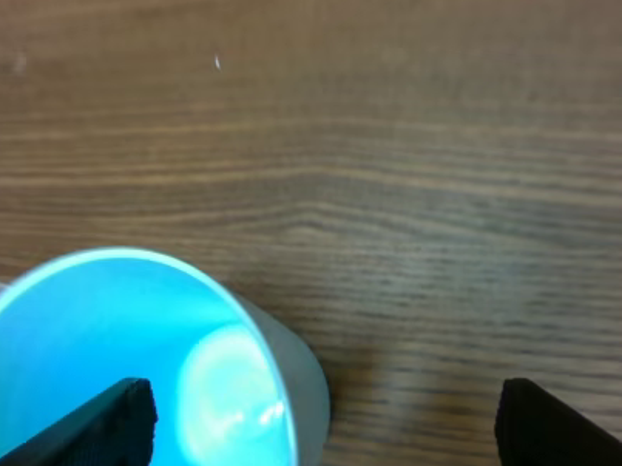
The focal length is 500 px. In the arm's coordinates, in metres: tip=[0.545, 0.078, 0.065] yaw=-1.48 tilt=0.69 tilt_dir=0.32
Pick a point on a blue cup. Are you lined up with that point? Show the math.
Blue cup: pixel (114, 314)
Spot straight below the gripper: (360, 383)
Gap right in the picture ≈ -0.056 m
Gap up in the picture ≈ 0.019 m
Picture right, in the arm's axes = (cos(yaw), sin(yaw)) = (cos(-1.48), sin(-1.48)) = (0.091, -0.996)
Picture up, in the arm's axes = (-sin(yaw), cos(yaw)) = (0.996, 0.091)
Move = gap right * picture right + gap up * picture up = -0.056 * (0.091, -0.996) + 0.019 * (0.996, 0.091) = (0.014, 0.058) m
New position = tip + move = (0.545, 0.078) + (0.014, 0.058) = (0.559, 0.136) m
Length of the move = sqrt(0.014^2 + 0.058^2) = 0.060 m
Lined up (within 0.02 m)? 0.060 >= 0.02, so no
